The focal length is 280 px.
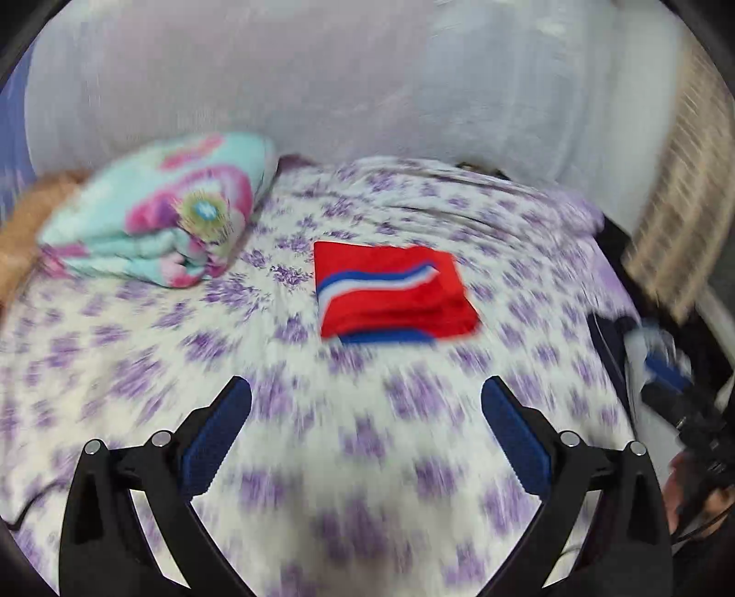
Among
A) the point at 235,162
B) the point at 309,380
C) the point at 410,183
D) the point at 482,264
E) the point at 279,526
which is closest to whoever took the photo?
the point at 279,526

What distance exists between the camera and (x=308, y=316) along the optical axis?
14.52 inches

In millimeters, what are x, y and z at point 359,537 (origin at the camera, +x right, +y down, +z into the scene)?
(-5, 205, 182)

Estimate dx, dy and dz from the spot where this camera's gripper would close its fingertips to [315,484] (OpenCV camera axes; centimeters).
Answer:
(-4.5, 13.1, 8.5)

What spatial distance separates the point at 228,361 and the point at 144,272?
214 mm

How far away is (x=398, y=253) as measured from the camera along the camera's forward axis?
0.436 metres

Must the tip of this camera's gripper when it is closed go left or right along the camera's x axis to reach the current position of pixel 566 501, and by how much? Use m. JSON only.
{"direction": "right", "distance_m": 0.047}

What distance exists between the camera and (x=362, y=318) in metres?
0.342

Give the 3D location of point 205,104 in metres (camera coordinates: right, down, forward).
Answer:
(-0.395, -0.487, 0.491)

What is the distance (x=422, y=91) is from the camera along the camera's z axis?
0.536 metres

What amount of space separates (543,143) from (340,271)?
2.405 ft

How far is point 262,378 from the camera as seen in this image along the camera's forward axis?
287 mm

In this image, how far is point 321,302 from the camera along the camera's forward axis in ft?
1.185

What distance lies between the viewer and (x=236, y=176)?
426 mm

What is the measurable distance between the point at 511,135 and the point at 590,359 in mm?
591

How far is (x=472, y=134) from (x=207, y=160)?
0.619 meters

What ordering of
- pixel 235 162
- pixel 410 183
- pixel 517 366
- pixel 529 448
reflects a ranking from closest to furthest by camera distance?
1. pixel 529 448
2. pixel 517 366
3. pixel 235 162
4. pixel 410 183

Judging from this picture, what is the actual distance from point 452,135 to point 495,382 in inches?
27.46

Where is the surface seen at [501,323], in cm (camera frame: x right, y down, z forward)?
(22.1, 3.5, 42.3)

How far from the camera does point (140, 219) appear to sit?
11.74 inches

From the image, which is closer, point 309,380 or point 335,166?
point 309,380

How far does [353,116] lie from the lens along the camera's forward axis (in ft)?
1.934

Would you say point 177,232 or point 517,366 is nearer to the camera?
point 177,232

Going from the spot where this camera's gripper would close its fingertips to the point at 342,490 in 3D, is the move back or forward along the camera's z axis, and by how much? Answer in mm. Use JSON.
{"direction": "forward", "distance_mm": 85}

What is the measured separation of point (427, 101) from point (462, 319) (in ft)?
1.766

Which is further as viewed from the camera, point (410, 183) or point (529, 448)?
point (410, 183)

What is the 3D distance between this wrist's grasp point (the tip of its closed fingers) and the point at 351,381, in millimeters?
187
